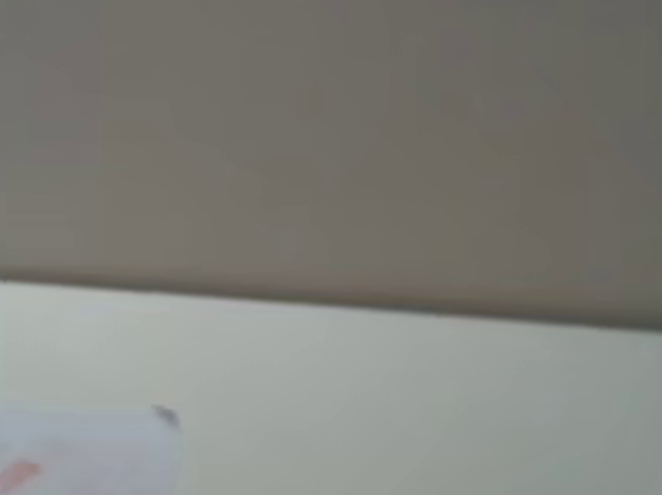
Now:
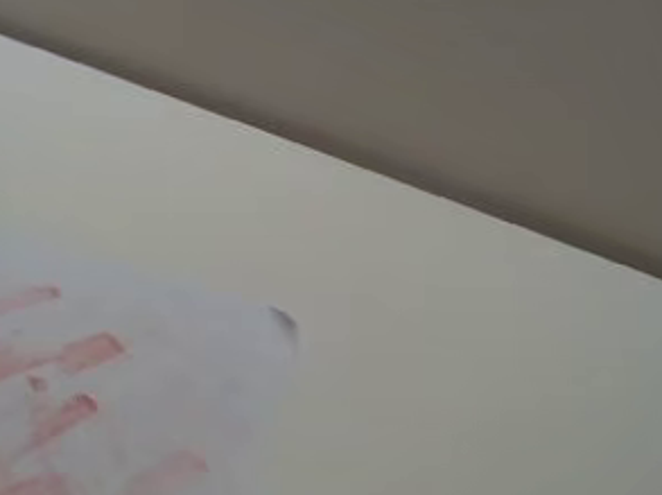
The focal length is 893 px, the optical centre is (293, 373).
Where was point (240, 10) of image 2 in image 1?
[80, 204]
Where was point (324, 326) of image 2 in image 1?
[201, 415]
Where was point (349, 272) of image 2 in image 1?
[212, 373]
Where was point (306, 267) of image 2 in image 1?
[177, 378]
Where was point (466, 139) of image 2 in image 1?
[279, 256]
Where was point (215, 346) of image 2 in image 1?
[116, 449]
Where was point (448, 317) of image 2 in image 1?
[299, 385]
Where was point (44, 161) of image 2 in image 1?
out of view
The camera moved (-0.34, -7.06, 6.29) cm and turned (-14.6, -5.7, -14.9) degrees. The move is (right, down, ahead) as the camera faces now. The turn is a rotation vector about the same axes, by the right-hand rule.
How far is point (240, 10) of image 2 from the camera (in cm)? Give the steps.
Same point in image 1: (80, 204)
Lens distortion: small
Without the rotation = (80, 204) rotated by (14.6, 5.7, 14.9) degrees = (241, -85)
Disparity in y = -85 − 10 = -95 px
Pixels from centre = -85 − 373 = -458 px
Depth = (focal length × move down − pixels from centre × move ahead) ÷ disparity = (893 × (-7.06) − (-458) × 6.29) ÷ (-95) = (-6304.58 − (-2880.82)) ÷ (-95) = -3423.76 ÷ (-95) = 36.0 cm
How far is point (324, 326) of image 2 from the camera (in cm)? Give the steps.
Same point in image 1: (201, 415)
Lens distortion: small
Without the rotation = (201, 415) rotated by (14.6, 5.7, 14.9) degrees = (311, 173)
Disparity in y = 173 − 326 = -153 px
Pixels from centre = 173 − 373 = -200 px
Depth = (focal length × move down − pixels from centre × move ahead) ÷ disparity = (893 × (-7.06) − (-200) × 6.29) ÷ (-153) = (-6304.58 − (-1258)) ÷ (-153) = -5046.58 ÷ (-153) = 33.0 cm
